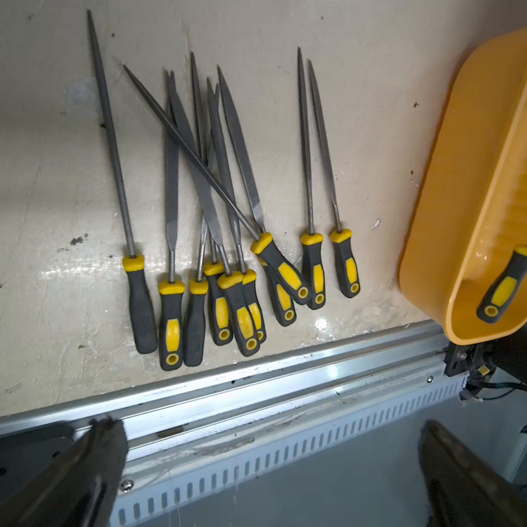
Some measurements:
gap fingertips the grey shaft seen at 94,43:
18cm.
